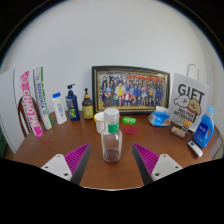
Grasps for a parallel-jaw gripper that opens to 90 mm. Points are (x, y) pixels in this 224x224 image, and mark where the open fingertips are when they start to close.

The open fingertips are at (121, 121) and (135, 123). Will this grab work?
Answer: Yes

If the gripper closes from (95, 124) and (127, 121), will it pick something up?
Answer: Yes

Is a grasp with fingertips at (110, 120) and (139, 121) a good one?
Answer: No

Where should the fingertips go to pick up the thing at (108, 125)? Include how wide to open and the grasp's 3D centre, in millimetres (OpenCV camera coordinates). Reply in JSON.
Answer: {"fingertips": [[101, 122], [121, 122]], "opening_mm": 55, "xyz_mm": [-3, 28, 231]}

